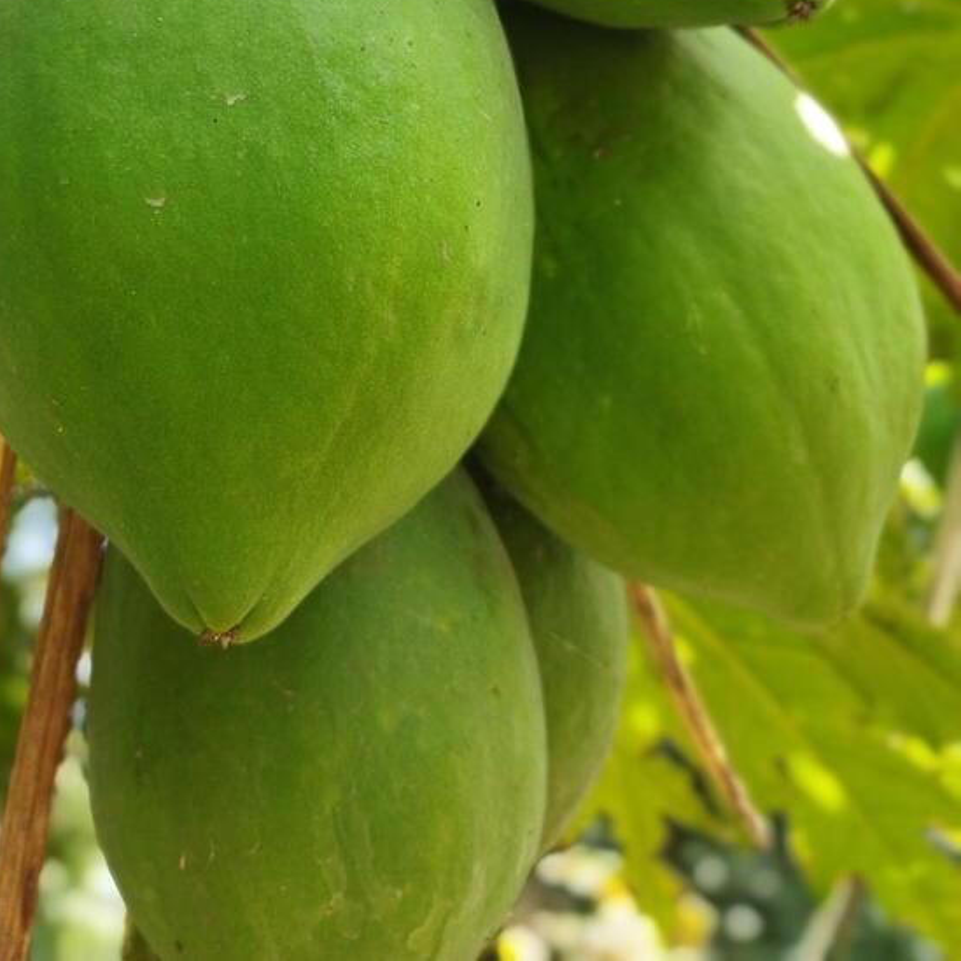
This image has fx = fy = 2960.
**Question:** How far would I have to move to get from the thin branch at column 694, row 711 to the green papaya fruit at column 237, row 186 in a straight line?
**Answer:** about 27.2 cm

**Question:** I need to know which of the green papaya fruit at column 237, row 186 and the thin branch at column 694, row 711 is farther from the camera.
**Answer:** the thin branch

